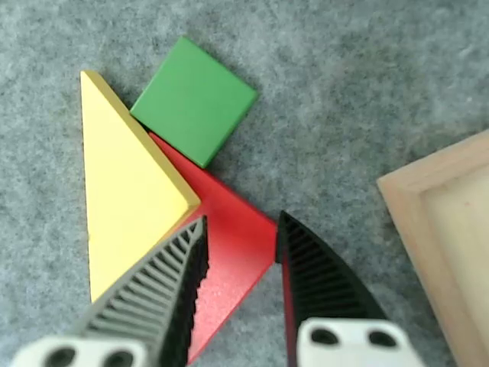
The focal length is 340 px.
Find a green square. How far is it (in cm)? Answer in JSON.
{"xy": [195, 100], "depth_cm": 12.8}
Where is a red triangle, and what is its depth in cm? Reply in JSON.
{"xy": [230, 267], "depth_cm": 13.3}
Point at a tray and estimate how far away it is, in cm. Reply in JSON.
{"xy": [435, 222], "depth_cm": 13.1}
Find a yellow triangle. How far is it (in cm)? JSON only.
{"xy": [123, 192], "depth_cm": 12.9}
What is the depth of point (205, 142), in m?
0.130
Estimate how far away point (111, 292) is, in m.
0.090
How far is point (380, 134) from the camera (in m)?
0.131
